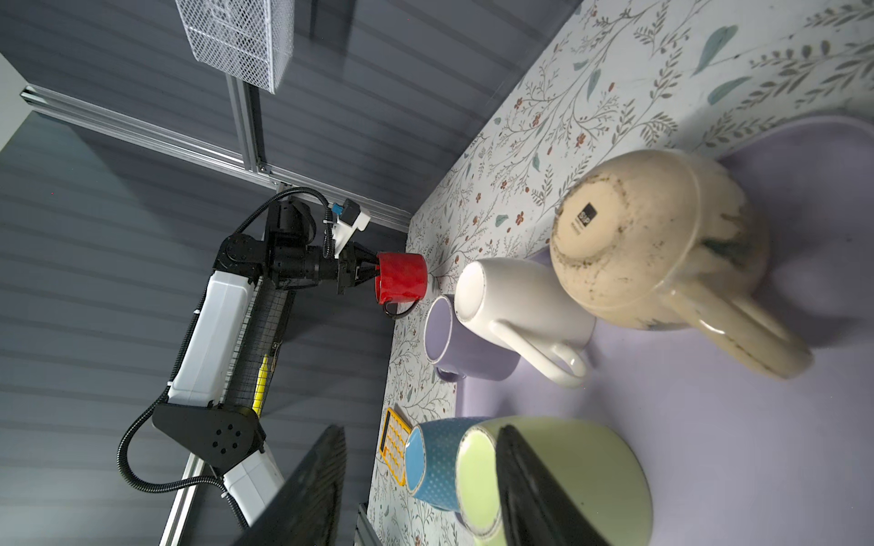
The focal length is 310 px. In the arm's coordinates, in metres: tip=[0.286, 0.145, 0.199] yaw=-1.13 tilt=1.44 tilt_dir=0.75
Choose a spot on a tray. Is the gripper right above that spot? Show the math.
Tray: pixel (754, 450)
Spot straight below the gripper: (762, 491)
Gap right in the picture: about 0.007 m (measured parallel to the ground, though from here the point appears left of the landing spot)
Gap up in the picture: about 0.015 m
Picture right, in the arm's axes = (cos(yaw), sin(yaw)) = (cos(-1.13), sin(-1.13)) = (0.427, -0.904)
Picture up, in the arm's axes = (-sin(yaw), cos(yaw)) = (0.904, 0.427)
Move = gap right * picture right + gap up * picture up = 0.007 * (0.427, -0.904) + 0.015 * (0.904, 0.427) = (0.017, 0.000) m
New position = tip + move = (0.286, 0.145) + (0.017, 0.000) = (0.303, 0.145) m
Distance to move = sqrt(0.017^2 + 0.000^2) = 0.017 m
Lined up (within 0.02 m)? 0.017 < 0.02, so yes
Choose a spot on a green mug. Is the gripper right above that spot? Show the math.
Green mug: pixel (587, 457)
Spot straight below the gripper: (762, 491)
Gap right in the picture: about -0.062 m
Gap up in the picture: about 0.024 m
Picture right, in the arm's axes = (cos(yaw), sin(yaw)) = (cos(-1.13), sin(-1.13)) = (0.427, -0.904)
Picture up, in the arm's axes = (-sin(yaw), cos(yaw)) = (0.904, 0.427)
Move = gap right * picture right + gap up * picture up = -0.062 * (0.427, -0.904) + 0.024 * (0.904, 0.427) = (-0.005, 0.066) m
New position = tip + move = (0.286, 0.145) + (-0.005, 0.066) = (0.281, 0.211) m
Distance to move = sqrt((-0.005)^2 + 0.066^2) = 0.066 m
Lined up (within 0.02 m)? 0.066 >= 0.02, so no
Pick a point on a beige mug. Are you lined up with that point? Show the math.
Beige mug: pixel (660, 240)
Spot straight below the gripper: (762, 491)
Gap right in the picture: about 0.055 m (measured parallel to the ground, though from here the point appears left of the landing spot)
Gap up in the picture: about 0.080 m
Picture right, in the arm's axes = (cos(yaw), sin(yaw)) = (cos(-1.13), sin(-1.13)) = (0.427, -0.904)
Picture up, in the arm's axes = (-sin(yaw), cos(yaw)) = (0.904, 0.427)
Move = gap right * picture right + gap up * picture up = 0.055 * (0.427, -0.904) + 0.080 * (0.904, 0.427) = (0.096, -0.016) m
New position = tip + move = (0.286, 0.145) + (0.096, -0.016) = (0.382, 0.129) m
Distance to move = sqrt(0.096^2 + (-0.016)^2) = 0.097 m
Lined up (within 0.02 m)? 0.097 >= 0.02, so no
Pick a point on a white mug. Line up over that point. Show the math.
White mug: pixel (514, 305)
Spot straight below the gripper: (762, 491)
Gap right in the picture: about -0.051 m
Gap up in the picture: about 0.118 m
Picture right, in the arm's axes = (cos(yaw), sin(yaw)) = (cos(-1.13), sin(-1.13)) = (0.427, -0.904)
Picture up, in the arm's axes = (-sin(yaw), cos(yaw)) = (0.904, 0.427)
Move = gap right * picture right + gap up * picture up = -0.051 * (0.427, -0.904) + 0.118 * (0.904, 0.427) = (0.085, 0.096) m
New position = tip + move = (0.286, 0.145) + (0.085, 0.096) = (0.371, 0.241) m
Distance to move = sqrt(0.085^2 + 0.096^2) = 0.128 m
Lined up before moving (within 0.02 m)? 0.128 >= 0.02, so no
